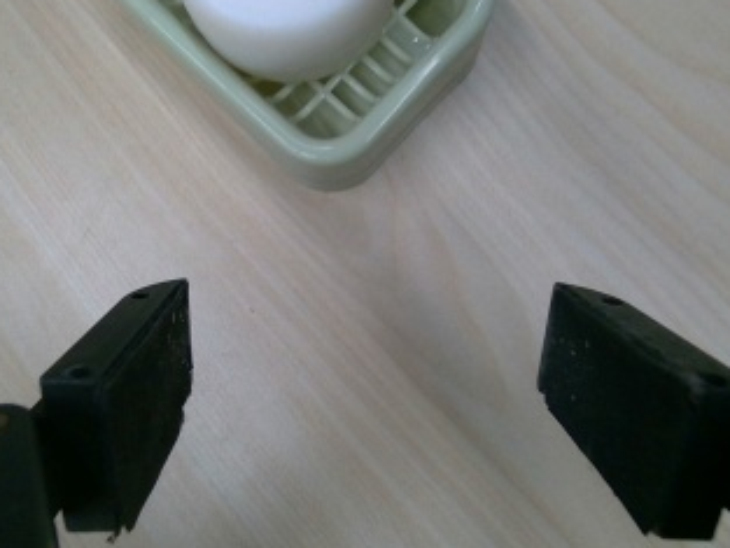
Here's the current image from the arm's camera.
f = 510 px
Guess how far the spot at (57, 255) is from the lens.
Its depth is about 18 centimeters.
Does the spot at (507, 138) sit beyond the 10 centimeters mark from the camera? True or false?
True
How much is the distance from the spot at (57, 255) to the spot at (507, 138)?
Straight line: 17 centimeters.
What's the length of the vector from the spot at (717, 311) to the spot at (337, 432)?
It's about 14 centimeters.
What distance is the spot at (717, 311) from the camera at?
Roughly 18 centimeters from the viewpoint.
